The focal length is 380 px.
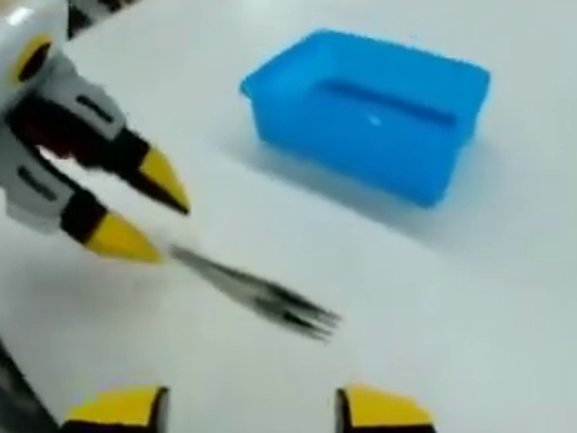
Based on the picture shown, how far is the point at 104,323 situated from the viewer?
0.22 meters

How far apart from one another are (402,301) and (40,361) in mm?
235

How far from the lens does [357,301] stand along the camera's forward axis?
0.22 metres

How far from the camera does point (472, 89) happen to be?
0.28 metres

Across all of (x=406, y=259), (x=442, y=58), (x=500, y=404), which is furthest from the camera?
(x=442, y=58)

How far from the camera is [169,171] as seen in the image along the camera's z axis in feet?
0.76

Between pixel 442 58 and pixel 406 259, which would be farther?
pixel 442 58

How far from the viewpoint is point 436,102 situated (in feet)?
1.01

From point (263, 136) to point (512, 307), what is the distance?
23.0cm

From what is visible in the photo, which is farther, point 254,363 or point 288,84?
point 288,84

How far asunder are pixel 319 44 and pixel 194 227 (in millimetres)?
207

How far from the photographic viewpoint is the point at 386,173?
0.26 meters

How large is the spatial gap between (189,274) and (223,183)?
8.3 centimetres

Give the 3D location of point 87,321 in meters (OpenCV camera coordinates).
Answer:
(-0.132, 0.072, 0.224)

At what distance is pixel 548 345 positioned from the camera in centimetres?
17.6

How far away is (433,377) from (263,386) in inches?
3.54

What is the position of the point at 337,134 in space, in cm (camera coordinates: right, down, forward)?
(3.5, -5.6, 26.2)

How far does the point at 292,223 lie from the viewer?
0.852ft

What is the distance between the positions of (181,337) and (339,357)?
9.2 centimetres

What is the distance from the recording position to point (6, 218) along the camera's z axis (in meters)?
0.30

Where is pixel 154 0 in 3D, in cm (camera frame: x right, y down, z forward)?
(-29.4, -48.9, 73.0)

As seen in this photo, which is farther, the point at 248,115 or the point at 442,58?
the point at 248,115

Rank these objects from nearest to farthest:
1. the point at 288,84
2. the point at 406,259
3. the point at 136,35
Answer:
1. the point at 406,259
2. the point at 288,84
3. the point at 136,35
